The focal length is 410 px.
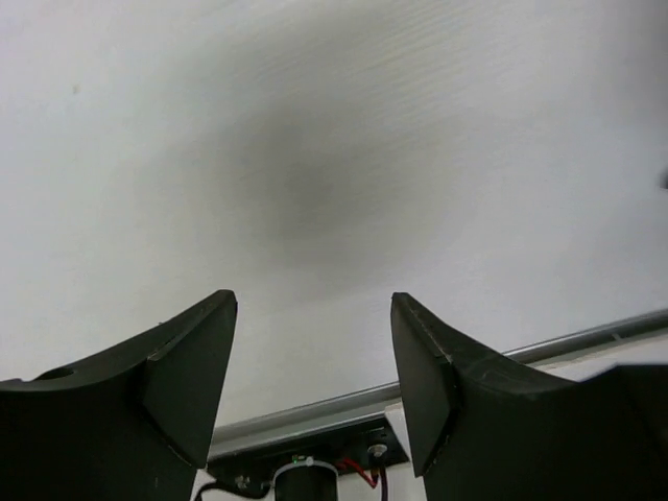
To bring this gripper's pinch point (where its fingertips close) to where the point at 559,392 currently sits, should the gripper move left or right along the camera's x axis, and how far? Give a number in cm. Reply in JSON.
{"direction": "right", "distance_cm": 2.9}

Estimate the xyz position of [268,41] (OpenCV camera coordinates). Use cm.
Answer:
(-2.4, -9.0, 17.1)

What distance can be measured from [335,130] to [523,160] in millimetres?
101

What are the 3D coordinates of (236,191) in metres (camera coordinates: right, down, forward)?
(-0.048, -0.033, 0.217)

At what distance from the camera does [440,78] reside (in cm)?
18.5

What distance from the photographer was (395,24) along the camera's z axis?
17.0cm

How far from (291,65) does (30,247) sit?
0.183 meters

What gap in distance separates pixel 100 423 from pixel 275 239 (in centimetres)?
17.9

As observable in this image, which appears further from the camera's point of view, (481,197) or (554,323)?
(554,323)

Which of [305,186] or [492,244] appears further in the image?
[492,244]

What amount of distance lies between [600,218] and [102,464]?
0.900 feet

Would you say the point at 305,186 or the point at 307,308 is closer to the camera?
the point at 305,186

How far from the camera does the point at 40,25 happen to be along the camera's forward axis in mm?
163

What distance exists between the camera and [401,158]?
210mm

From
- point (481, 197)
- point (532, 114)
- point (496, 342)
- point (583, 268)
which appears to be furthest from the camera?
point (496, 342)

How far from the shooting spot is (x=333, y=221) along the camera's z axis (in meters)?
0.234

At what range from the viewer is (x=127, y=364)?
0.263ft

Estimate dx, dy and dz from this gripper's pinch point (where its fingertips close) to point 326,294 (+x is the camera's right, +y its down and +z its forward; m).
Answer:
(0.005, 0.010, 0.123)

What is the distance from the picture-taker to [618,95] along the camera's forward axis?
0.639 feet

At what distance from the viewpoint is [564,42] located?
0.178m

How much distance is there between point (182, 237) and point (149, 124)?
0.221ft

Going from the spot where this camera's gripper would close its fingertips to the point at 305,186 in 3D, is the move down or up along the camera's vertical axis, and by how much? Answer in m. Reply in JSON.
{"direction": "up", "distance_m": 0.053}

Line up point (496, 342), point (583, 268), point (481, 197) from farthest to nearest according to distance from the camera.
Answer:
point (496, 342)
point (583, 268)
point (481, 197)

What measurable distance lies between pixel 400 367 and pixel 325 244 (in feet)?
0.402

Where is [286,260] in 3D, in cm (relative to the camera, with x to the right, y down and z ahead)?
(-2.4, 0.4, 25.1)

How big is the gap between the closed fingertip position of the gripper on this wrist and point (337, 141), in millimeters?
91

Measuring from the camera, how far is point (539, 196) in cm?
23.1
